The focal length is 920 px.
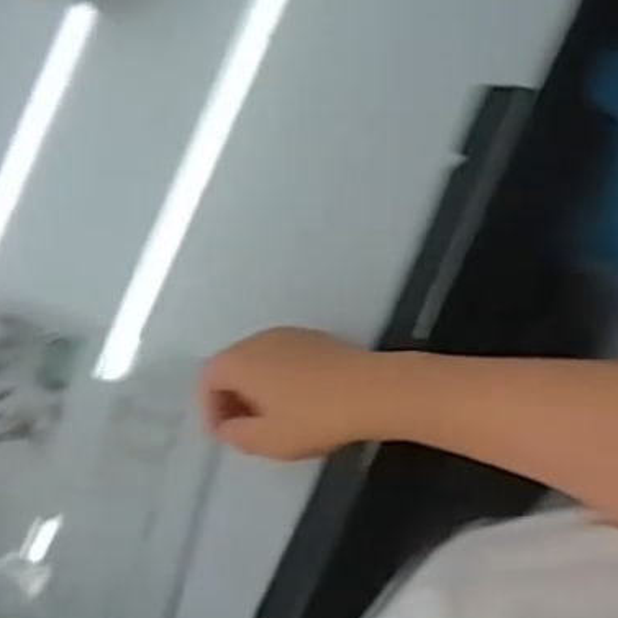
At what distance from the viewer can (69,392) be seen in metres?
0.650

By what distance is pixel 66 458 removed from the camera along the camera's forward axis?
2.150 feet

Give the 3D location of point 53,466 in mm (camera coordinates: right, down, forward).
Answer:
(-170, 102, 658)

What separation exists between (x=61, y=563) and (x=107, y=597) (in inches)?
1.56

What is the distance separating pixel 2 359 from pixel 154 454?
12.8 cm

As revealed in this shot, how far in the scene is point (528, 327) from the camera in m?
0.870

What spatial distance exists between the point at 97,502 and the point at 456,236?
300mm

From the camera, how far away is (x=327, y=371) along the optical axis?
515 mm

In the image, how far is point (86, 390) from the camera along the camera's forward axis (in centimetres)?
64.8

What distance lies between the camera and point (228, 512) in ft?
2.024

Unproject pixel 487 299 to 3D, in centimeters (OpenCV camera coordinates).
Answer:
(17.4, -1.0, 88.9)

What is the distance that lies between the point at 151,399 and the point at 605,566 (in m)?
0.342

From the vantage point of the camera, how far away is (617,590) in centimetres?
36.9

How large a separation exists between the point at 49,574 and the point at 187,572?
10.0 cm

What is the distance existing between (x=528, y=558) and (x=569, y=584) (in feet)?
0.089

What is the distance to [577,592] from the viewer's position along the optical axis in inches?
14.64

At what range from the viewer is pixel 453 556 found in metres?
0.440

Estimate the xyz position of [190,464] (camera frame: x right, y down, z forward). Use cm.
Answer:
(-7.5, 9.8, 62.4)
